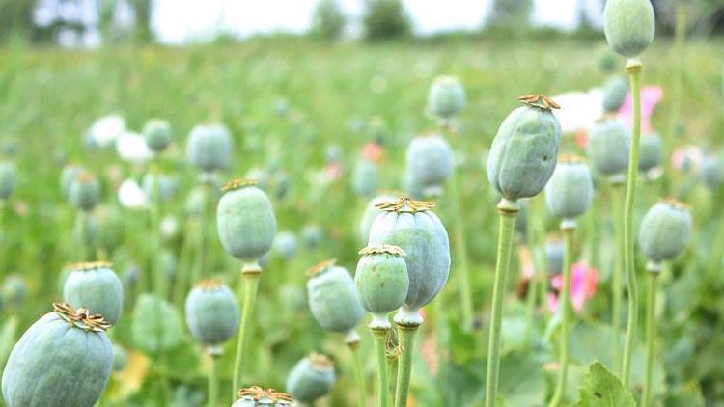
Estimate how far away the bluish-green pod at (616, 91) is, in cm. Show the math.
Edges: (615, 75), (615, 112)
True size ≈ 2.9 cm
Size in pixels = 112 - 75 = 37 px
Focal length ≈ 1840 px
Depth = focal length · true size / size in pixels = 1840 · 2.9 / 37 = 144.2 cm
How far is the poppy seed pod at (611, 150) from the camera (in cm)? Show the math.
Edges: (609, 117), (609, 176)
True size ≈ 3.8 cm
Size in pixels = 176 - 117 = 59 px
Depth = focal length · true size / size in pixels = 1840 · 3.8 / 59 = 118.5 cm
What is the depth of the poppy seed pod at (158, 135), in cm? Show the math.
Edges: (157, 118), (157, 153)
True size ≈ 2.7 cm
Size in pixels = 153 - 118 = 35 px
Depth = focal length · true size / size in pixels = 1840 · 2.7 / 35 = 141.9 cm
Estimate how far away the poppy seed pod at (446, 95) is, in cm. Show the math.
Edges: (446, 75), (446, 119)
True size ≈ 3.3 cm
Size in pixels = 119 - 75 = 44 px
Depth = focal length · true size / size in pixels = 1840 · 3.3 / 44 = 138.0 cm
